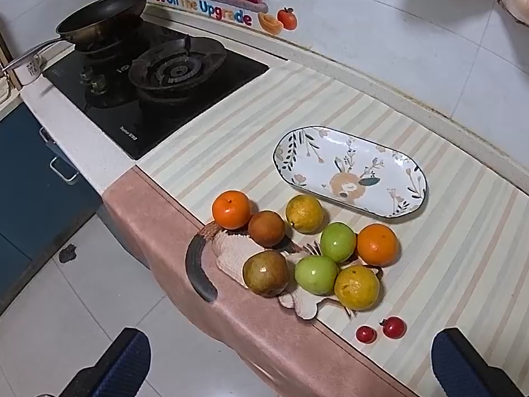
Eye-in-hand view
nearest pick (the gas stove, the empty oval floral plate) = empty oval floral plate
the empty oval floral plate measured length (millimetres) = 288
